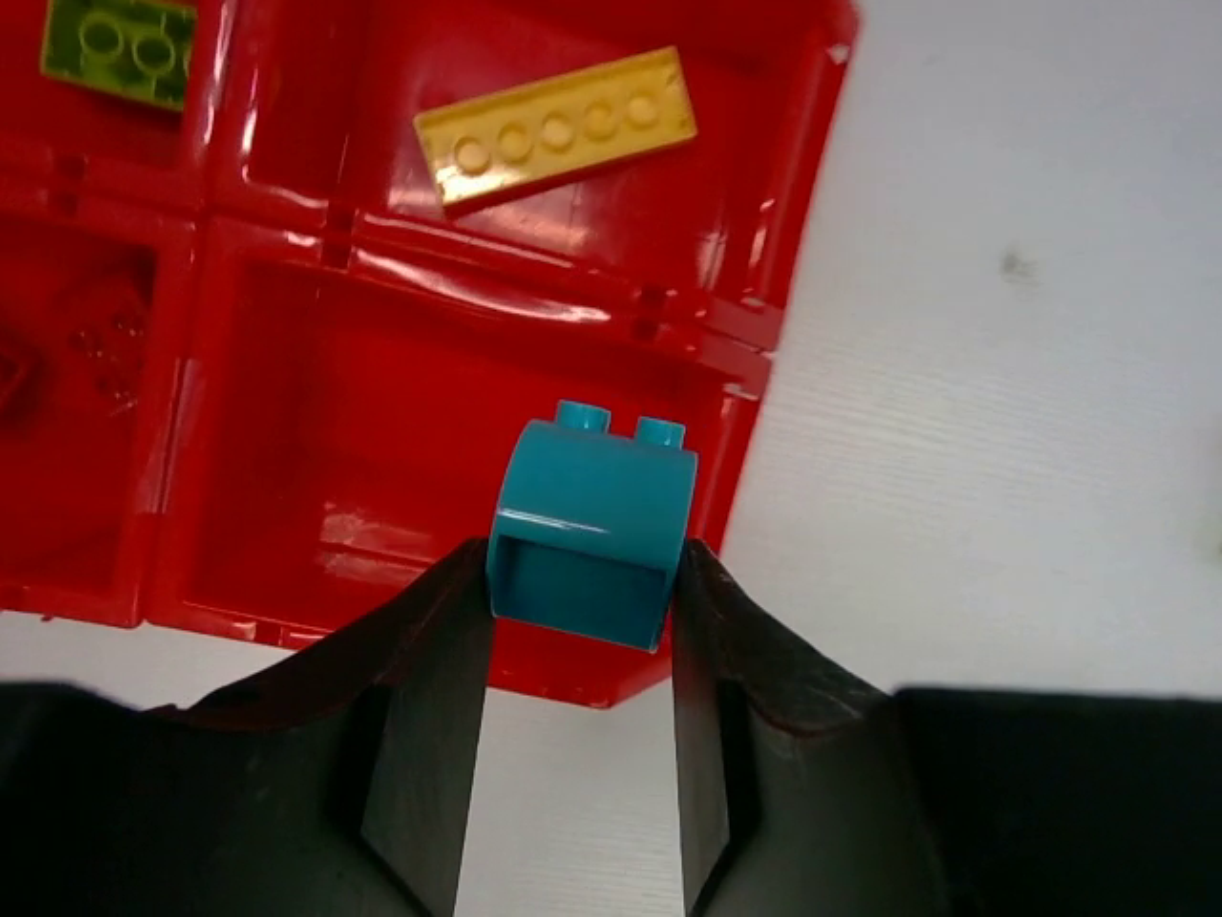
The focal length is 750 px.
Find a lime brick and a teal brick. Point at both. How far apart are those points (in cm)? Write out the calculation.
Lime brick: pixel (117, 41), depth ≈ 23.5 cm
Teal brick: pixel (594, 507), depth ≈ 13.3 cm
Gap in the image plane ≈ 20.9 cm
Depth gap = 23.5 - 13.3 = 10.2 cm
Straight-line distance = √(gap in the image plane² + depth gap²) = √(20.9² + 10.2²) = 23.3 cm
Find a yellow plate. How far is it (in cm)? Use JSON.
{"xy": [558, 128], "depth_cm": 26.3}
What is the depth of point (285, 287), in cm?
23.5
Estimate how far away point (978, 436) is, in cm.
31.1
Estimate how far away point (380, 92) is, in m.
0.265
